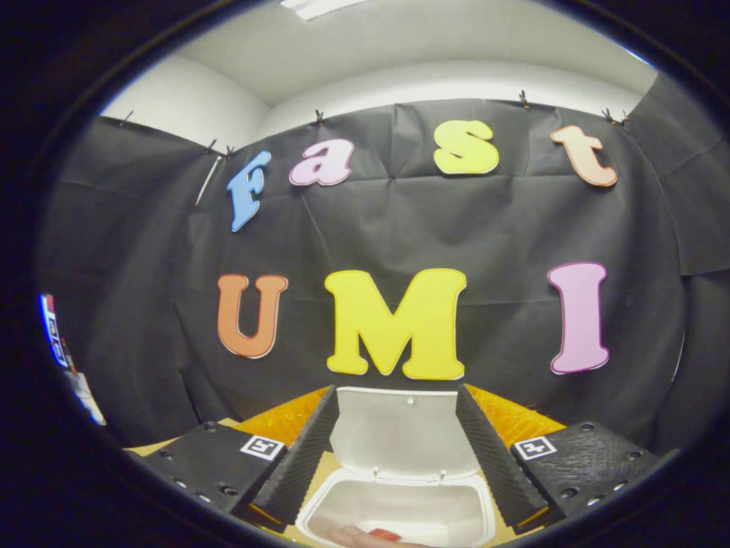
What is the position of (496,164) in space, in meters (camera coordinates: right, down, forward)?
(0.362, -0.363, 0.553)

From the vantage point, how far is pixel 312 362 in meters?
0.620

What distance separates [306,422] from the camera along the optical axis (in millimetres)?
99

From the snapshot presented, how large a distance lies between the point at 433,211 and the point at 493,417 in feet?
1.936

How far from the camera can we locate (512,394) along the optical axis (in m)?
0.432

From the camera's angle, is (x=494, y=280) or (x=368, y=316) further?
(x=368, y=316)

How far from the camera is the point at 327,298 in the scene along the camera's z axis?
642mm

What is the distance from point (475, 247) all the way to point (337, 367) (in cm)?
49.7

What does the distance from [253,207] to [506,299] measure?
0.878m

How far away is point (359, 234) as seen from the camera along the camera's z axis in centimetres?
64.8

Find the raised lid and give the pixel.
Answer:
[403, 434]

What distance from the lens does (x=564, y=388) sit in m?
0.375

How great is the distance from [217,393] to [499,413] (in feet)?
3.317

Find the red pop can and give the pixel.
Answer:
[384,535]

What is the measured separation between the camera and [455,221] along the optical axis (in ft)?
1.885

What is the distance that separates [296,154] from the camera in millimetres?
817

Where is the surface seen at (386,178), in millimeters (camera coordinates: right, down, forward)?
(56, -324, 673)

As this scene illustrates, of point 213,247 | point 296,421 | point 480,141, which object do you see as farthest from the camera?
point 213,247

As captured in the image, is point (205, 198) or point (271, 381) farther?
point (205, 198)
